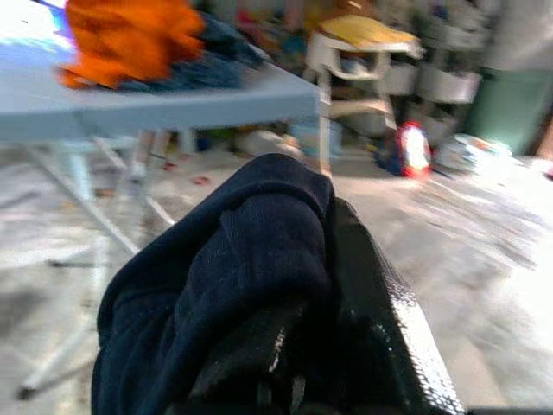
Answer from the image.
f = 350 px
further back: the orange garment near (130, 34) or the navy cloth near (225, 268): The orange garment
nearer of the point at (126, 327) and the point at (207, 71): The point at (126, 327)
nearer to lens (the point at (169, 297) / the point at (117, 16)): The point at (169, 297)
more remote of the point at (124, 345) and the point at (23, 365): The point at (23, 365)
distance camera to the point at (112, 284): 11 centimetres
